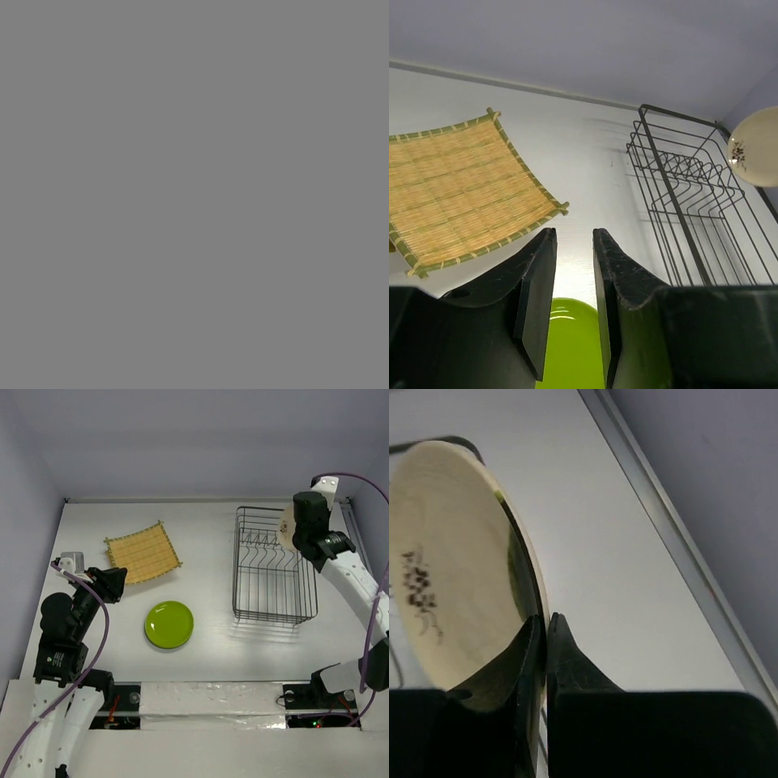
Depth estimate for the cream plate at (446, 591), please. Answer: 20.8 centimetres
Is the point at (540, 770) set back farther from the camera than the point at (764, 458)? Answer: no
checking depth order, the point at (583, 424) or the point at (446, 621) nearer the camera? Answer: the point at (446, 621)
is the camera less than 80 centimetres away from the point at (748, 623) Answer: yes
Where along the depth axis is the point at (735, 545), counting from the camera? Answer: 44.0 centimetres
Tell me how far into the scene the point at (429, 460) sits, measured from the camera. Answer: 16.5 centimetres
